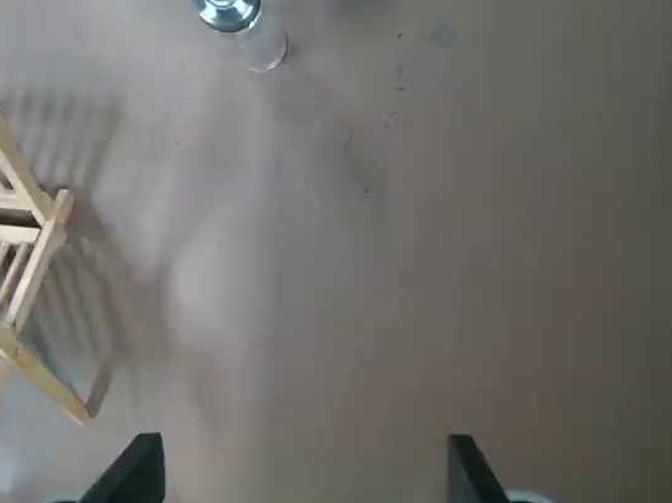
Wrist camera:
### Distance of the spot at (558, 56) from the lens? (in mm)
534

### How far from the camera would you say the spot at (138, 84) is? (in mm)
540

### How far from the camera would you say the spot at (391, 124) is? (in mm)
547

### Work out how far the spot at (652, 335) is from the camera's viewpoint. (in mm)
589

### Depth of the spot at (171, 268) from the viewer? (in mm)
577

